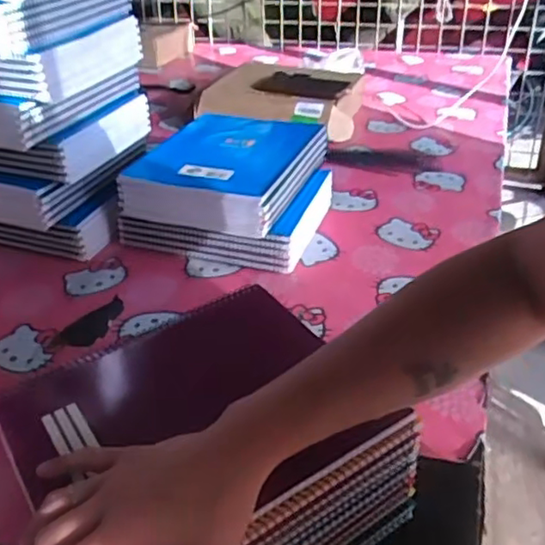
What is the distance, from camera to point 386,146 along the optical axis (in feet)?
3.914

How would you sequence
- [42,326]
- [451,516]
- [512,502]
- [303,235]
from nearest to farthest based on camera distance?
[451,516]
[42,326]
[303,235]
[512,502]

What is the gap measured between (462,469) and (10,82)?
64.4 centimetres

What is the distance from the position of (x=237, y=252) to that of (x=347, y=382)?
444mm

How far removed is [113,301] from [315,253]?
0.281m

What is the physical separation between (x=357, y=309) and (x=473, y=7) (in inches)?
54.36

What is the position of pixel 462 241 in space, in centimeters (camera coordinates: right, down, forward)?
(26.6, -4.6, 89.8)

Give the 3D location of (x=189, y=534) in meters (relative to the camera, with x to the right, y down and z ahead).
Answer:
(-0.047, 0.146, 0.360)

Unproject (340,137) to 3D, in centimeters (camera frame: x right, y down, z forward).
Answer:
(13.1, -26.4, 121.5)

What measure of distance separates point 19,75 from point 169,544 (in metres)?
0.582

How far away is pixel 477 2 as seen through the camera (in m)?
1.790

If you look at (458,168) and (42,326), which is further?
(458,168)

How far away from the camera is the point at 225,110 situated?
1.253 metres

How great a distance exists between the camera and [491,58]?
1.761m

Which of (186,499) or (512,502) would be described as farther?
(512,502)

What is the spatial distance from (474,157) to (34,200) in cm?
78.5

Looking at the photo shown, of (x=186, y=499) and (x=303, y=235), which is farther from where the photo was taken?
(x=303, y=235)

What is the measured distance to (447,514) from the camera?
541 millimetres

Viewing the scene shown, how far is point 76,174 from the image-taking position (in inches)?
32.68

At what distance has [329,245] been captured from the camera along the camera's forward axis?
2.910 feet

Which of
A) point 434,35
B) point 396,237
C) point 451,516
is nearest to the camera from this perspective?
point 451,516

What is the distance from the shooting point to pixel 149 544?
1.166 ft

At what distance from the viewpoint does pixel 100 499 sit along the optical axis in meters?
0.375
